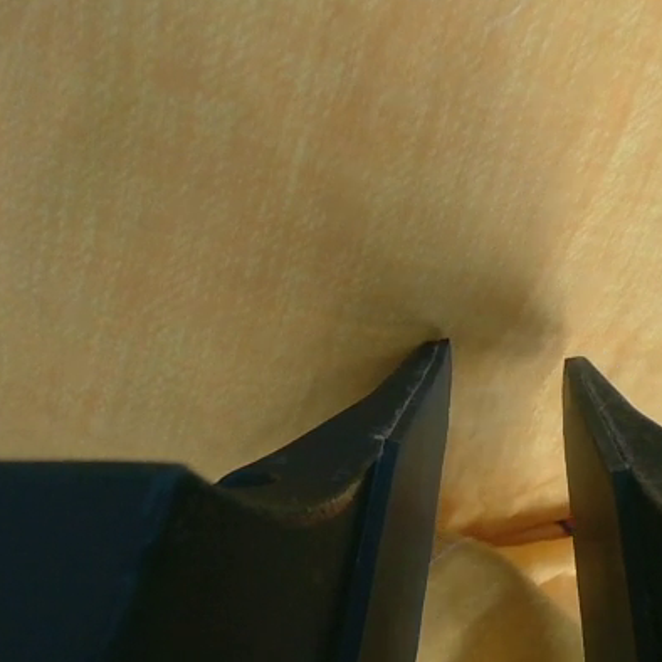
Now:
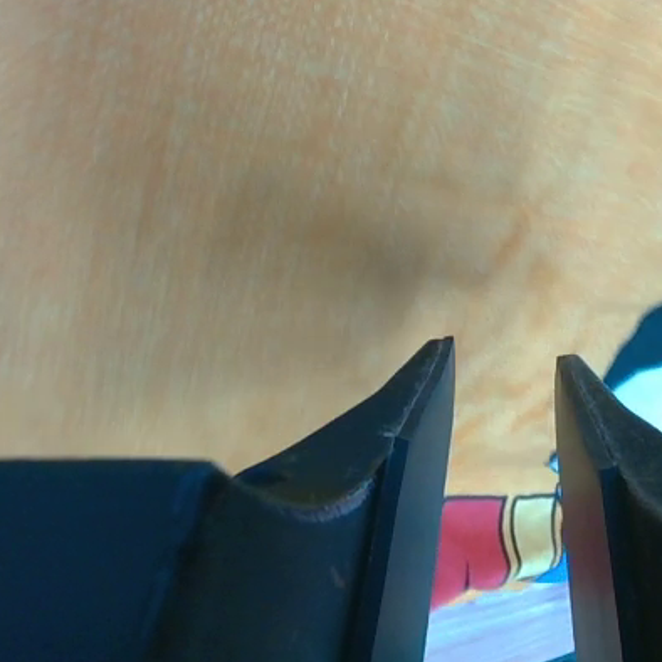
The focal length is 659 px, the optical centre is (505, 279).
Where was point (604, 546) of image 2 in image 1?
on the gripper
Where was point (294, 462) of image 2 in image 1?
on the gripper
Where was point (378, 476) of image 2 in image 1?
on the gripper
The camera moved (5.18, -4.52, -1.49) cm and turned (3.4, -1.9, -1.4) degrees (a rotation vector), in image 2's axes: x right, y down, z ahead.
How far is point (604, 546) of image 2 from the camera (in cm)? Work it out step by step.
In image 1: it moves with the camera, so can't triangulate
Depth ≈ 7.2 cm
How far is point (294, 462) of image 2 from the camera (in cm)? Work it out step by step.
In image 1: it moves with the camera, so can't triangulate
Depth ≈ 7.9 cm
